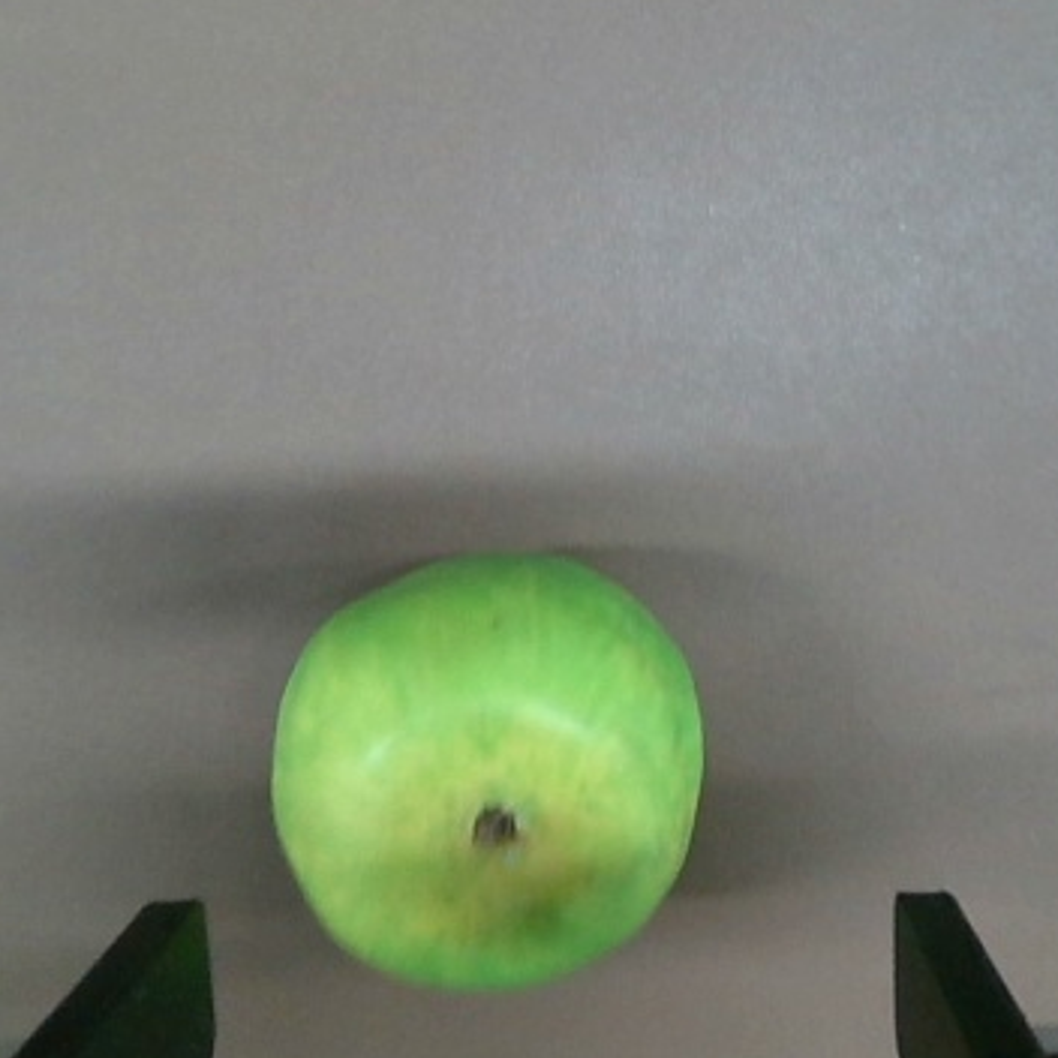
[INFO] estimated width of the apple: 7 cm
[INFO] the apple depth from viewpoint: 19 cm
